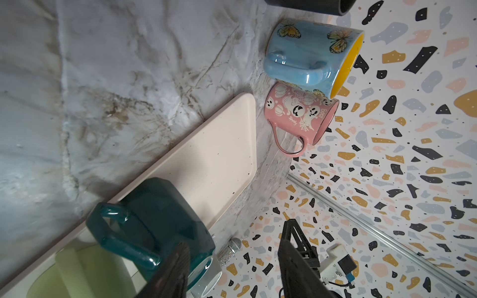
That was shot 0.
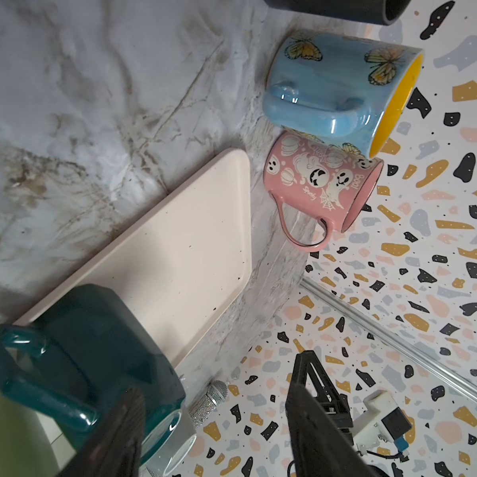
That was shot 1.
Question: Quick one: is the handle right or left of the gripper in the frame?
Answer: left

